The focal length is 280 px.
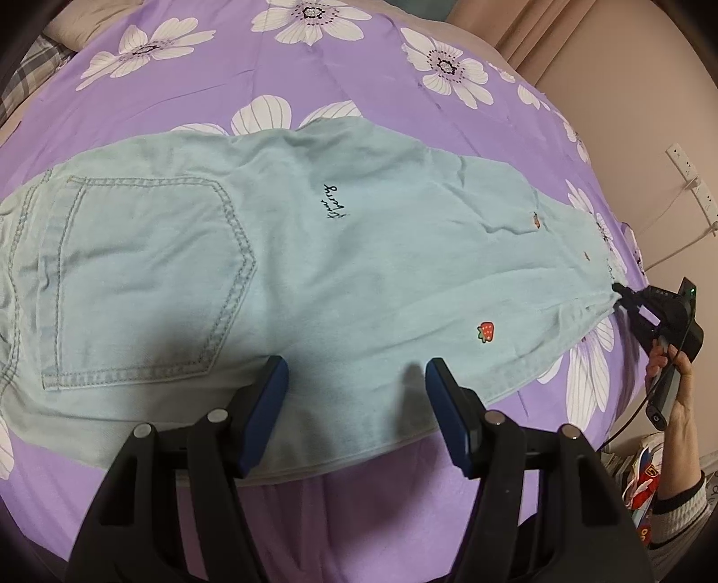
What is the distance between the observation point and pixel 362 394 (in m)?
0.114

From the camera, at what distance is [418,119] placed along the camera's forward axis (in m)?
0.273

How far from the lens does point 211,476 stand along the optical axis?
0.047 m

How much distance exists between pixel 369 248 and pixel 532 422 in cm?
15.6

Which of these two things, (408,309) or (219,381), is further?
(408,309)

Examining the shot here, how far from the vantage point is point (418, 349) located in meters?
0.132

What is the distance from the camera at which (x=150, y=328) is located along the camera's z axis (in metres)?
0.092

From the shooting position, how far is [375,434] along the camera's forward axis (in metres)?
0.107

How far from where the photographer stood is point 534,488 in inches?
4.74

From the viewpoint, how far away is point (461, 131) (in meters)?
0.303

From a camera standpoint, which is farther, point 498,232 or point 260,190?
point 498,232

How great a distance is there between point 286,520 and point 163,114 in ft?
0.995

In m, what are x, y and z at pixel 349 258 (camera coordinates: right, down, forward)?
(-0.006, -0.018, 0.137)

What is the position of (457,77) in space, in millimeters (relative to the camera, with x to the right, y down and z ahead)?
(195, -438, 406)

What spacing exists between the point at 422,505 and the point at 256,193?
178 mm

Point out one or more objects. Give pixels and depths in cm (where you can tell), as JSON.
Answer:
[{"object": "plaid pillow", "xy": [31, 67]}, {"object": "power strip", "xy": [689, 180]}, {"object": "purple flowered bedspread", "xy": [359, 81], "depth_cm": 28.0}]

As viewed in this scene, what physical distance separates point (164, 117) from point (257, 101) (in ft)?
0.292

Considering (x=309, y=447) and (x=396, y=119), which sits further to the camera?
(x=396, y=119)
